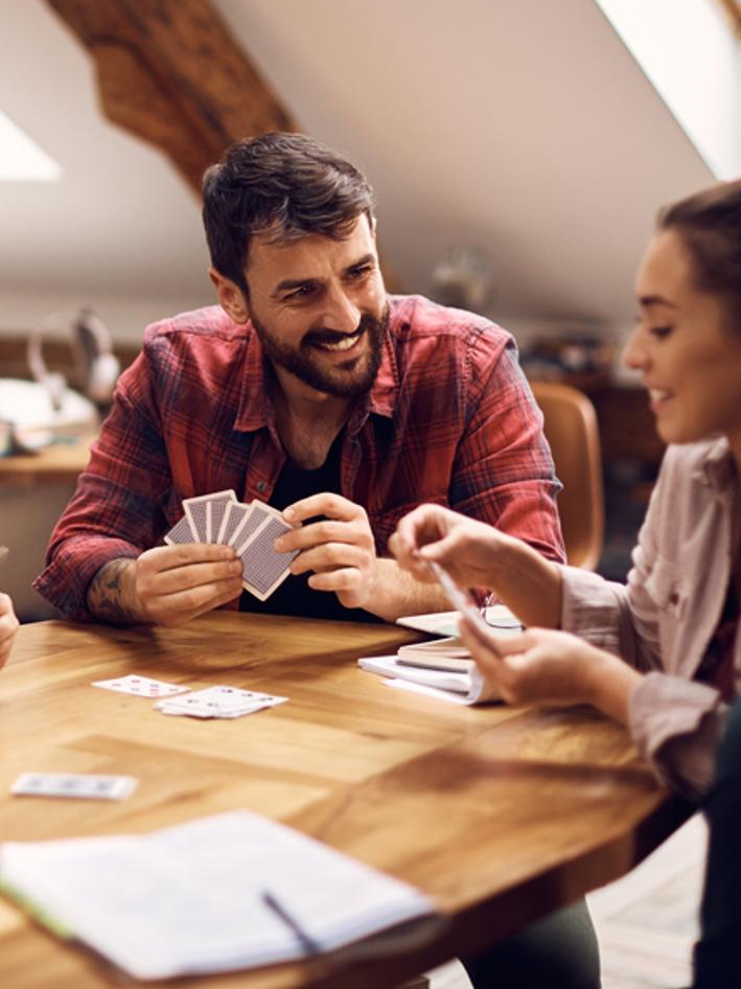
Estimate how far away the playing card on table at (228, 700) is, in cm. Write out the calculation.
Endpoints: (157, 703), (284, 702)
Actual span ≈ 13.9 cm
Apparent span = √((284 − 157)² + (703 − 702)²) = 127 px
Focal length ≈ 1720 px
Depth = focal length × actual span / apparent span = 1720 × 13.9 / 127 = 188.3 cm
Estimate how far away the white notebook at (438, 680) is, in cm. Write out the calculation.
Endpoints: (364, 670), (496, 690)
Actual span ≈ 15.4 cm
Apparent span = √((496 − 364)² + (690 − 670)²) = 134 px
Depth = focal length × actual span / apparent span = 1720 × 15.4 / 134 = 197.7 cm
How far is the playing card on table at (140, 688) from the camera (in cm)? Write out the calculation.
Endpoints: (92, 682), (188, 690)
Actual span ≈ 10.9 cm
Apparent span = √((188 − 92)² + (690 − 682)²) = 96 px
Depth = focal length × actual span / apparent span = 1720 × 10.9 / 96 = 195.3 cm
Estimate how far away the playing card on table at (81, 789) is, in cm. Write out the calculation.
Endpoints: (11, 785), (136, 788)
Actual span ≈ 11.4 cm
Apparent span = √((136 − 11)² + (788 − 785)²) = 125 px
Depth = focal length × actual span / apparent span = 1720 × 11.4 / 125 = 156.9 cm
